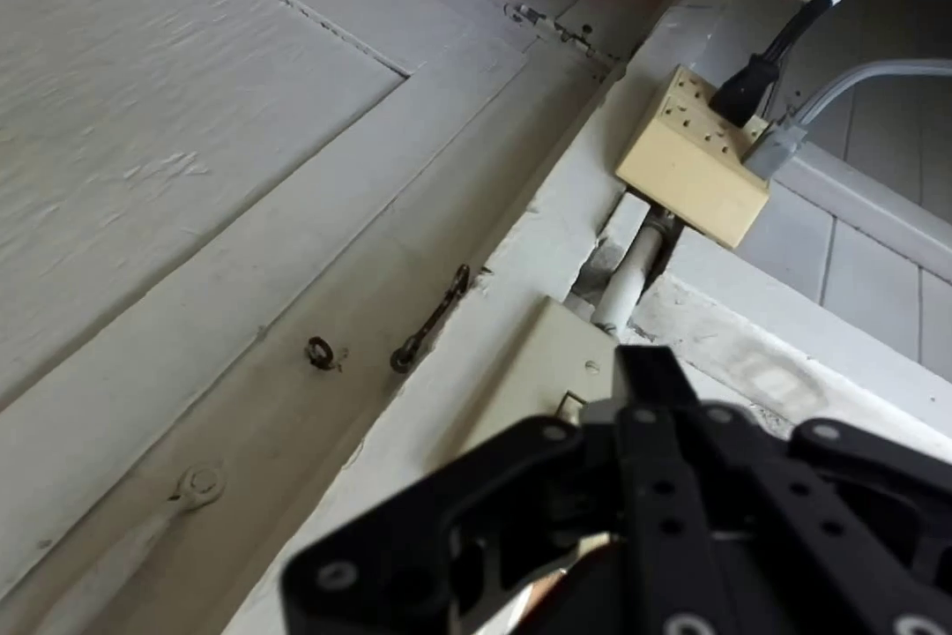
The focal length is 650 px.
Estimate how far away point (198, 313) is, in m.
0.310
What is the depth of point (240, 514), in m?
0.273
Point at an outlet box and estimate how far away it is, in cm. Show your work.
Location: (680, 164)
Edge pixels: (644, 117), (767, 200)
Apparent size = √((767 - 644)² + (200 - 117)²) = 148 px
Actual size ≈ 8.7 cm
Depth = focal length · actual size / apparent size = 650 · 8.7 / 148 = 38.2 cm
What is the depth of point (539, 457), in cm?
11.2
